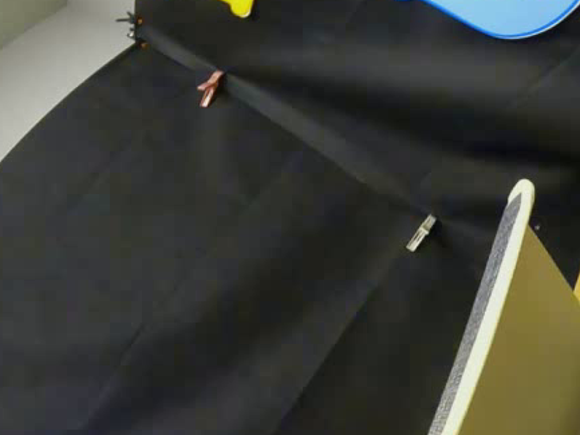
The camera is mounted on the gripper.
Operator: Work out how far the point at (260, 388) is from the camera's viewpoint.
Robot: Close to 90.0 centimetres.
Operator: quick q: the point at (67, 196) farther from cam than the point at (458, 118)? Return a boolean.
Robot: true
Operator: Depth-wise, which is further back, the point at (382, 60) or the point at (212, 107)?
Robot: I think the point at (212, 107).
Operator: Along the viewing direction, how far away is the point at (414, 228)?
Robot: I'd say 104.3 centimetres.
